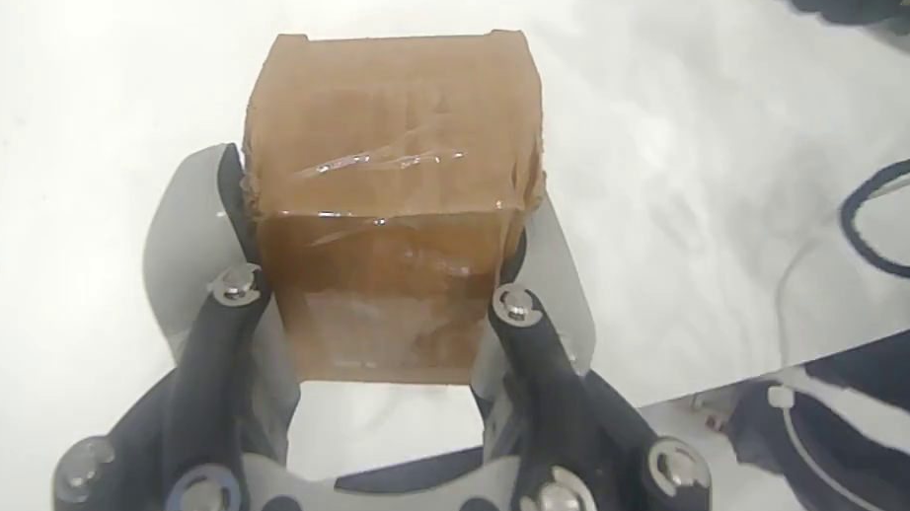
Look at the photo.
| the brown cardboard carton breadth (millimeters) | 60 |
| the brown cardboard carton size along longest axis (millimeters) | 93 |
